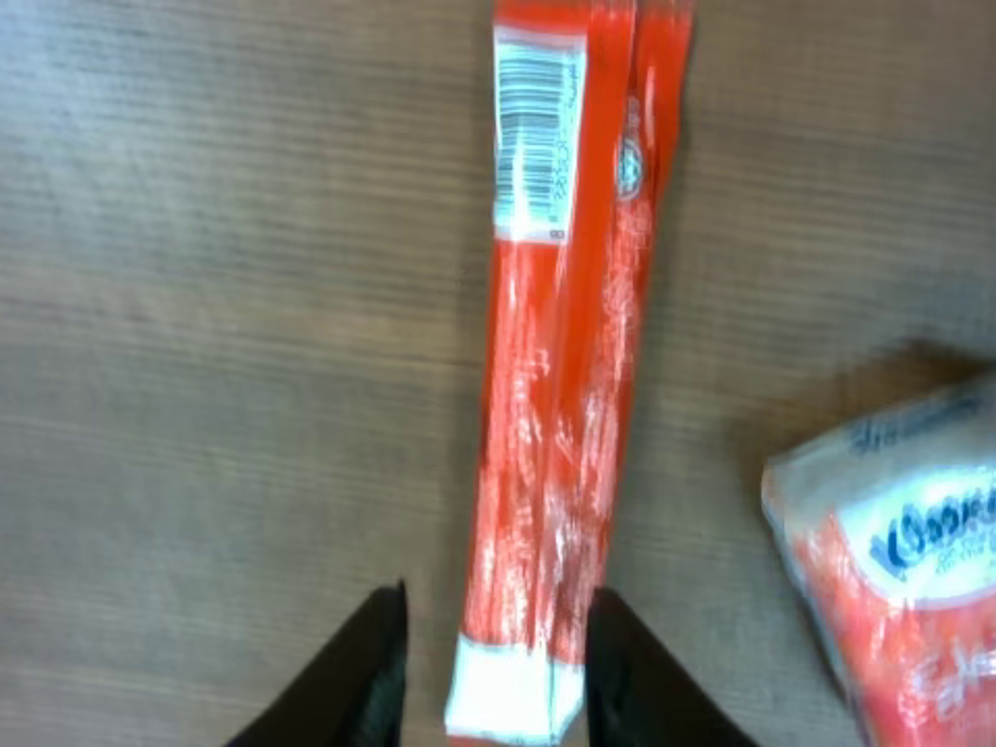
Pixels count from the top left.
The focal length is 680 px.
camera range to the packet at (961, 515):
115 mm
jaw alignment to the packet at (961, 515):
Right 81 mm, up 1 mm
